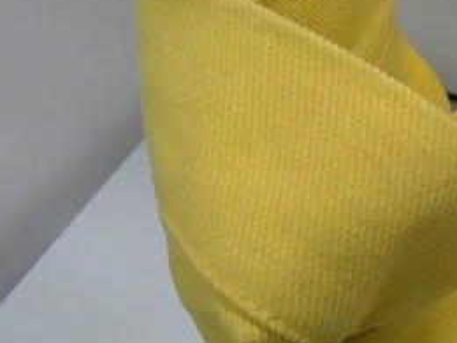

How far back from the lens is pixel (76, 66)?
909 millimeters
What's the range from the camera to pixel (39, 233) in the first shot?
930 millimeters
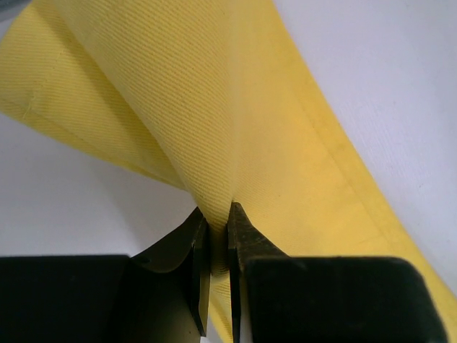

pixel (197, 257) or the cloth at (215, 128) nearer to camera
pixel (197, 257)
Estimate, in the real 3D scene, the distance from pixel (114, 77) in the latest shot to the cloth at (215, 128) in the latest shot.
50 millimeters
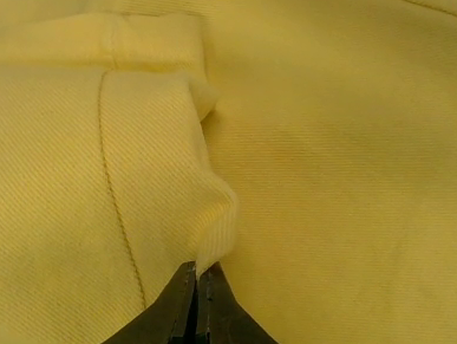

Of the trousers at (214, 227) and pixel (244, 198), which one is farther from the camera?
pixel (244, 198)
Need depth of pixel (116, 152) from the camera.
157 millimeters
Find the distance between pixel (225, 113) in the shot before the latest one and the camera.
139 millimeters
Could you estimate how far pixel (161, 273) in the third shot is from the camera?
157 millimeters
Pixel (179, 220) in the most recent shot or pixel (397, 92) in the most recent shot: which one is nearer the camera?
pixel (179, 220) in the most recent shot
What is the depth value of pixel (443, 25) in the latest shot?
198 millimeters
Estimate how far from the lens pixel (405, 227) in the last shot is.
186 millimeters
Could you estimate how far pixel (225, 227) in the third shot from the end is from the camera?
119 millimeters
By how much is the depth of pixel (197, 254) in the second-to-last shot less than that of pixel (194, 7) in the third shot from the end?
44 millimeters
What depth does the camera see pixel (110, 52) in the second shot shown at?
120 millimeters
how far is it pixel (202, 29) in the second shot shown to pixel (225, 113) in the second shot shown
38 millimeters
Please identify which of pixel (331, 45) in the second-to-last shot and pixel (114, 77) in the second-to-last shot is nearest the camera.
pixel (114, 77) in the second-to-last shot
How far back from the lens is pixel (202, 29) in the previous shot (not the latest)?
127 millimeters
